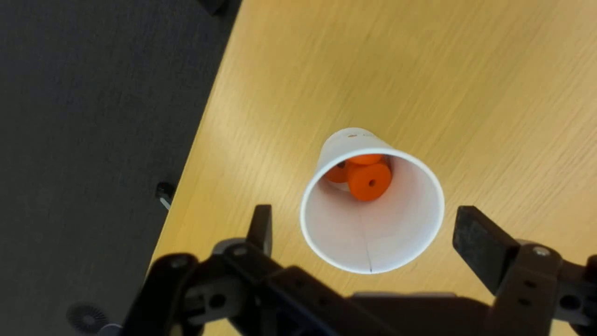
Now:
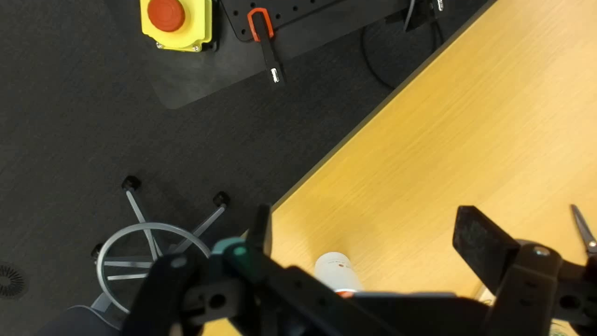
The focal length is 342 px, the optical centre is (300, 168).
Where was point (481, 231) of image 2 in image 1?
on the gripper
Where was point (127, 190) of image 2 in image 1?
[160, 197]
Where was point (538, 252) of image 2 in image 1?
on the gripper
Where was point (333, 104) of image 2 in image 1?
hidden
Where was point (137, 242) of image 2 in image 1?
hidden
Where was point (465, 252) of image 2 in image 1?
on the gripper
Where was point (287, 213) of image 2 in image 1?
[236, 94]
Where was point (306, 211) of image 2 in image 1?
[267, 78]
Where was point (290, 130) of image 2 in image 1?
hidden
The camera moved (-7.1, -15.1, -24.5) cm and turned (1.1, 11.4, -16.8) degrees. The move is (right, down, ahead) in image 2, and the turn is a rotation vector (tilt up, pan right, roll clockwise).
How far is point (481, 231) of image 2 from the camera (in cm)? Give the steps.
Match in image 1: it moves with the camera, so can't triangulate
Estimated depth ≈ 13.7 cm
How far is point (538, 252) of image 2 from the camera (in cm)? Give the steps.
Match in image 1: it moves with the camera, so can't triangulate
Estimated depth ≈ 11.4 cm
